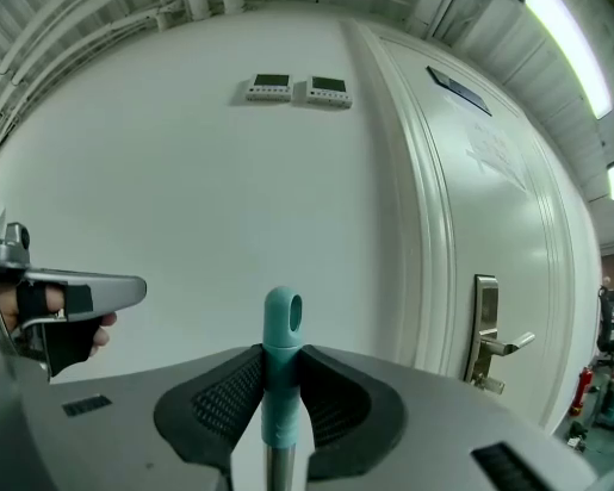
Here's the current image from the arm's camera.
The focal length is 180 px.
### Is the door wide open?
No, the door looks closed.

### Ranking the mop handle at pixel 279,370 and the spot at pixel 402,328 by distance from the camera, which comes out farther?
the spot at pixel 402,328

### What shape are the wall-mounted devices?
They are rectangular.

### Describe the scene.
A gripper with dark, textured pads holds a teal-tipped rod in front of a plain white wall. A white door with a metal lever handle is on the right, and two small devices with dark screens are mounted high on the wall. Part of another gripper-like device, with a hand on it, is visible at the left.

